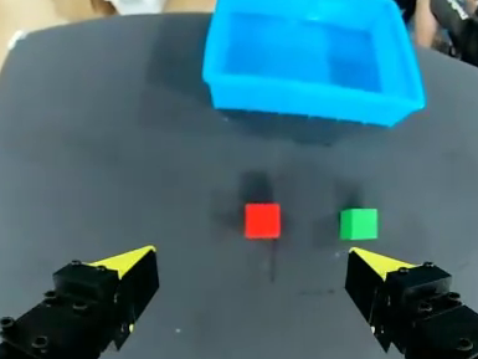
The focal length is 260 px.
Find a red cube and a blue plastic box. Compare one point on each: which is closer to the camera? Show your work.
Red cube: at (262, 219), depth ~ 23.1 cm
Blue plastic box: at (303, 106), depth ~ 26.7 cm
Comparison: 23.1 < 26.7
Closer to the camera: red cube
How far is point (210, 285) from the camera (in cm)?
23.8
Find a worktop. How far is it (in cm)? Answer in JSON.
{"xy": [93, 163], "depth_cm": 25.8}
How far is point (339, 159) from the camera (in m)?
0.281
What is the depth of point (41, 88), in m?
0.275
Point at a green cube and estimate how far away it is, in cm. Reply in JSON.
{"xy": [359, 221], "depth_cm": 23.6}
